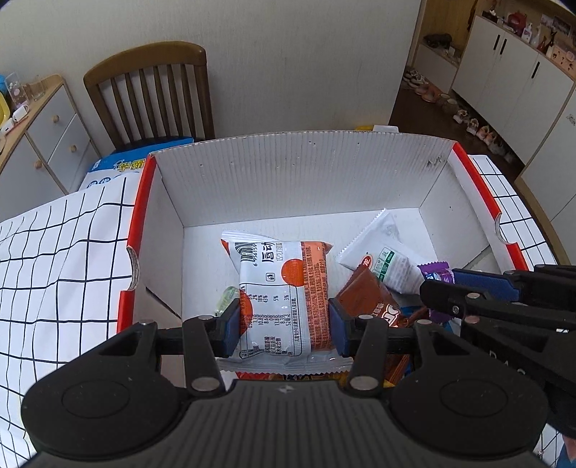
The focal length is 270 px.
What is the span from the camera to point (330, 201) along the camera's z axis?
0.266 m

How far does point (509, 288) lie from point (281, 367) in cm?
13.5

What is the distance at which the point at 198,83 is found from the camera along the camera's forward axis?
669 millimetres

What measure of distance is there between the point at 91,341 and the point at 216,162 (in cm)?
21.4

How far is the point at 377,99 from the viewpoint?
1.004 m

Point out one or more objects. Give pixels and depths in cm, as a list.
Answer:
- box [288,168]: 22.4 cm
- orange-white packet [284,287]: 14.2 cm

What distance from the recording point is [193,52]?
0.583 m

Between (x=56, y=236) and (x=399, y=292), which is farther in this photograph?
(x=56, y=236)

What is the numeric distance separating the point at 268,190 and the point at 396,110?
1990 mm

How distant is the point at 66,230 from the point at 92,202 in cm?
5.3

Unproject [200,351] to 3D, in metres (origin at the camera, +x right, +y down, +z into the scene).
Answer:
(-0.027, 0.036, 0.074)

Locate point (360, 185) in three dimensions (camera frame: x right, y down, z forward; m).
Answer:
(0.070, -0.047, 0.252)

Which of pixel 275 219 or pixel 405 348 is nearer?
pixel 405 348

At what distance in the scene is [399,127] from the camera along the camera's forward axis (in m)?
1.667

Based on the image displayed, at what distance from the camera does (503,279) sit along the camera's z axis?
0.115 meters

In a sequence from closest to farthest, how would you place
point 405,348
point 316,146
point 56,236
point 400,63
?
point 405,348
point 316,146
point 56,236
point 400,63

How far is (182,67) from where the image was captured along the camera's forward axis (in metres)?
0.650

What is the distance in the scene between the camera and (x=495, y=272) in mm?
172
